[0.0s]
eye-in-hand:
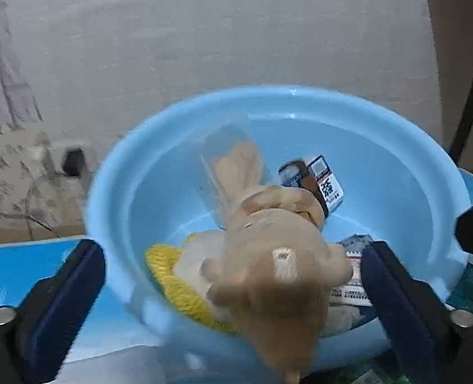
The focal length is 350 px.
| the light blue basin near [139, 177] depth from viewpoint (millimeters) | 255 |
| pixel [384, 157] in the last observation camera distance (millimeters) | 276 |
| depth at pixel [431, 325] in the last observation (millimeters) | 70 |
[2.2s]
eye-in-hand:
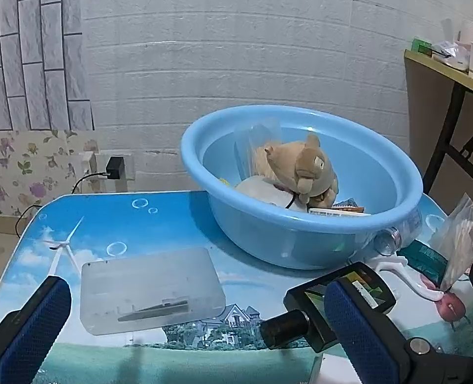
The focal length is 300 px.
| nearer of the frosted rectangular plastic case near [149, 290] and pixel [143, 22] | frosted rectangular plastic case near [149, 290] |
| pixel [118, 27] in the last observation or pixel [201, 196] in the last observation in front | pixel [201, 196] in the last observation |
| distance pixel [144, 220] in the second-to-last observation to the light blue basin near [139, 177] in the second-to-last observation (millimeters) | 33 |
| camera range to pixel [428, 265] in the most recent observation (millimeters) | 289 |
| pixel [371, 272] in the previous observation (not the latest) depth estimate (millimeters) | 105 |
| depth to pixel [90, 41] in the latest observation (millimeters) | 635 |
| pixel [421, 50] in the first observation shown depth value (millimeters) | 702 |
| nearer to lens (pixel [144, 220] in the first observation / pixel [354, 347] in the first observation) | pixel [354, 347] in the first observation |
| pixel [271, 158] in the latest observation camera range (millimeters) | 252 |
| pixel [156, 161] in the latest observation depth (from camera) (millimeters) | 861 |
